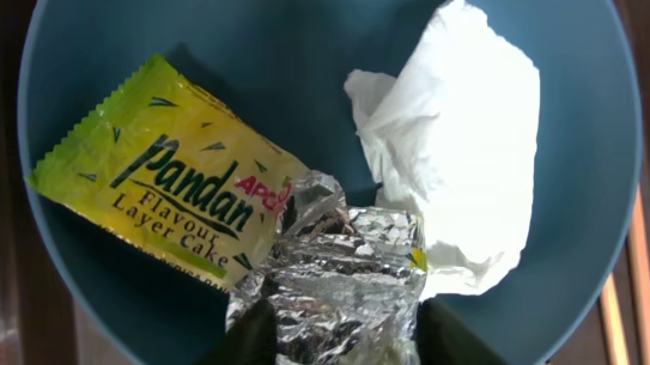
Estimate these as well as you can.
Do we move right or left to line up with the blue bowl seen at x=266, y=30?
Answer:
Should be left.
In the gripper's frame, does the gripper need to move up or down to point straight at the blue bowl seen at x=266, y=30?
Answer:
Move the gripper up.
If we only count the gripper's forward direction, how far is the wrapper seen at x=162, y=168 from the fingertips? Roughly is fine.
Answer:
4 centimetres forward.
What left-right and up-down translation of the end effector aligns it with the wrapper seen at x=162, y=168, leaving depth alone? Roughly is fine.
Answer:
6 centimetres left and 2 centimetres up.
